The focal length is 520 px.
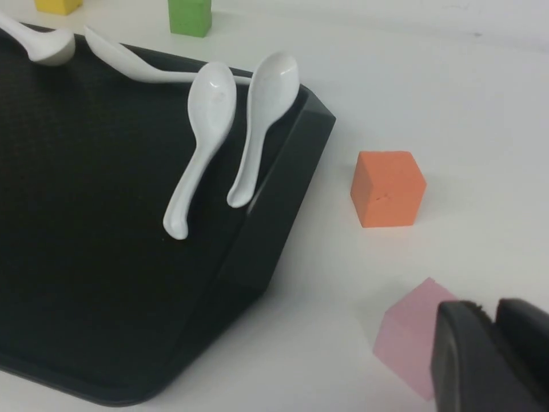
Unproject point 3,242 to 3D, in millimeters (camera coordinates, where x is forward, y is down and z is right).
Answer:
(296, 21, -155)

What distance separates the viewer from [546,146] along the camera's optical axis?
41.2cm

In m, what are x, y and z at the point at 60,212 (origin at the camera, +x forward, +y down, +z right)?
(0.316, 0.004, -0.131)

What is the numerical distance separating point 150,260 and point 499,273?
205mm

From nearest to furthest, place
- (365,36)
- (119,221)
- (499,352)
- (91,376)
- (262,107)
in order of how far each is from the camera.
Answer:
(499,352) < (91,376) < (119,221) < (262,107) < (365,36)

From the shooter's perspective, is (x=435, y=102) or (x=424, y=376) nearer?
(x=424, y=376)

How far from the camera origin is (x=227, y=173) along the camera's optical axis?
35.5 centimetres

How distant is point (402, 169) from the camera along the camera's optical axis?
317 millimetres

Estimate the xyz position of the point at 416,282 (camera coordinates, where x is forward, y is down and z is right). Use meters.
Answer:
(0.300, 0.044, 0.081)

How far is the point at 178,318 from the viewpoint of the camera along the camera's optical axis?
268 millimetres

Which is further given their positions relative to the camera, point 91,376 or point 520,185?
point 520,185

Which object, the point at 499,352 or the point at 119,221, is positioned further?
the point at 119,221

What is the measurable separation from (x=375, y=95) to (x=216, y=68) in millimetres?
146

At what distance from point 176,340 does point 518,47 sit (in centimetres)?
49.4

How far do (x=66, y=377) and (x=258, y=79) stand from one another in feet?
0.81

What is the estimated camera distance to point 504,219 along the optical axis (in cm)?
34.6

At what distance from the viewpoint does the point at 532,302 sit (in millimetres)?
295

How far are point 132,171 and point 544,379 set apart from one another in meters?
0.30

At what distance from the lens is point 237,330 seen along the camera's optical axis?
10.51 inches

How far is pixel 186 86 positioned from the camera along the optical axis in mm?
436

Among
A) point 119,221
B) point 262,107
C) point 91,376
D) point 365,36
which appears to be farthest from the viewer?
point 365,36

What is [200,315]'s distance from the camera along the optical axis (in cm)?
25.9

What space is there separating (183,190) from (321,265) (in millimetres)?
98
